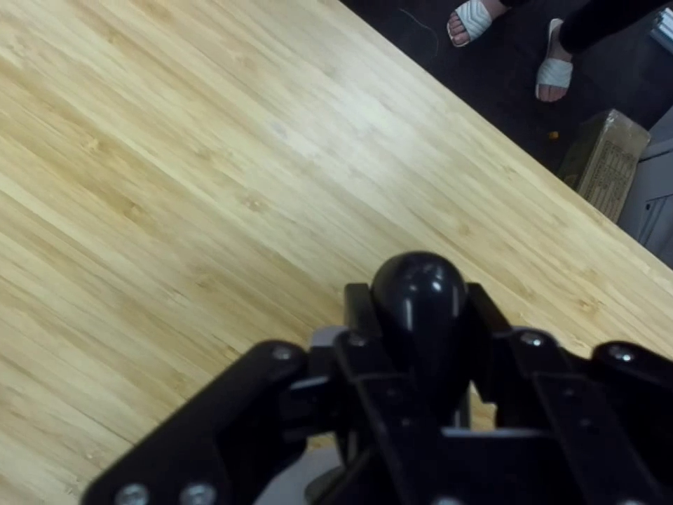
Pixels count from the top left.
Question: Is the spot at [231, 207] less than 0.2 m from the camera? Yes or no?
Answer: no

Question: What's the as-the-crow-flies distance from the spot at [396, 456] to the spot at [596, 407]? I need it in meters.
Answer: The distance is about 0.041 m.

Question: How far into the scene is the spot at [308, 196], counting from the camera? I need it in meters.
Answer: I'd say 0.280 m.

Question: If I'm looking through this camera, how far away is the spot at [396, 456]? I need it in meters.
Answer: That's 0.080 m.

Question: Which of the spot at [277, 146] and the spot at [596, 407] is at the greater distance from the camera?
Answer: That would be the spot at [277, 146].

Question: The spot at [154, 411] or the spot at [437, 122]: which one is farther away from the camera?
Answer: Probably the spot at [437, 122].

